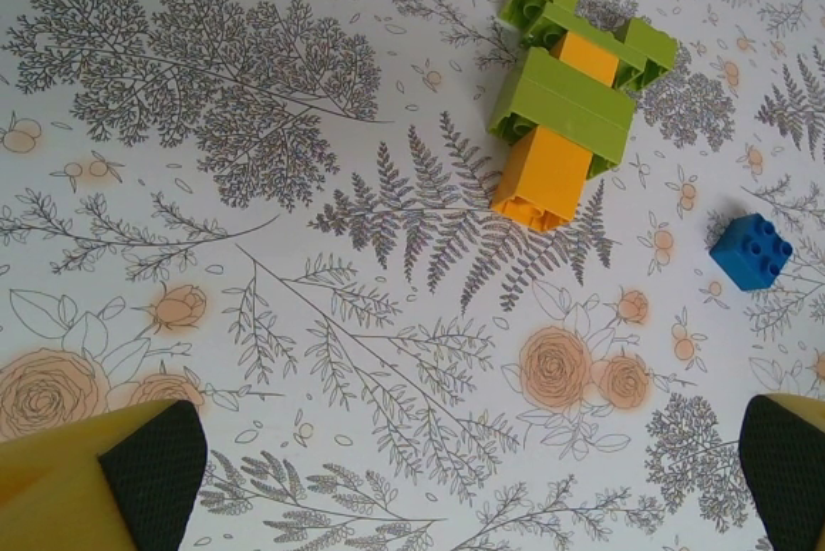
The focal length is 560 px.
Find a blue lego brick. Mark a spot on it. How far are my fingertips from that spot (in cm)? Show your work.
Where the fingertips would meet: pixel (470, 423), depth ≈ 9.4 cm
Blue lego brick: pixel (750, 251), depth ≈ 31.1 cm
Forward = object depth - fingertip depth = 31.1 - 9.4 = 21.7 cm
Right of the fingertips ≈ 16.2 cm
Down from the fingertips ≈ -1.7 cm
Total distance = sqrt(forward^2 + right^2 + down^2) = sqrt(21.7^2 + 16.2^2 + (-1.7)^2) = 27.1 cm
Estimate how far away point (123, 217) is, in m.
0.230
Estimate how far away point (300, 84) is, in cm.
26.5
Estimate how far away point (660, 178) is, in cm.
32.3
